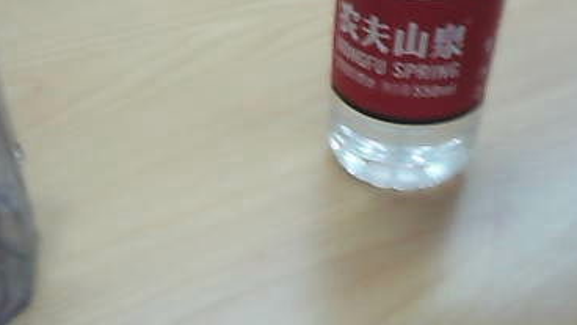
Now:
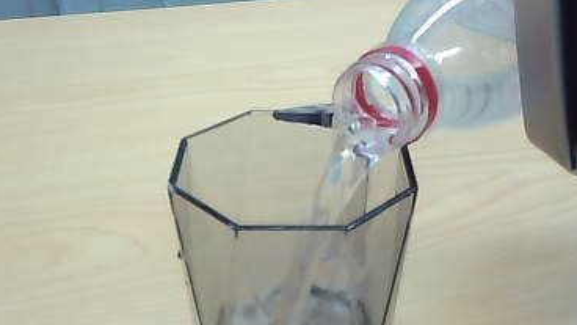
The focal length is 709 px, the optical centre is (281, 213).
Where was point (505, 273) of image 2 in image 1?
[187, 137]
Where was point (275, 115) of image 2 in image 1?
out of view
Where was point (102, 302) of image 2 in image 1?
out of view
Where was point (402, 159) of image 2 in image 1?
out of view
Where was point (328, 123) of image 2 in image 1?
out of view
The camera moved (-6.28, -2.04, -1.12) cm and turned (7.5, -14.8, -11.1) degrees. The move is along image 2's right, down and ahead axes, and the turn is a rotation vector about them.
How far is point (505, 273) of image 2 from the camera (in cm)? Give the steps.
Same point in image 1: (187, 137)
Lens distortion: small
Corrected for the turn = (187, 137) rotated by (-7.5, 14.8, 11.1) degrees = (378, 231)
Shift in x = 378 − 505 = -127 px
Pixels from centre = 378 − 281 = 97 px
Depth = (focal length × move right − pixels from centre × move ahead) / shift = (709 × (-6.28) − 97 × (-1.12)) / (-127) = (-4452.52 − (-108.64)) / (-127) = -4343.88 / (-127) = 34.2 cm
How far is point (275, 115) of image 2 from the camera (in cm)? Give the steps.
Same point in image 1: out of view, so can't triangulate
Estimated depth ≈ 25.9 cm
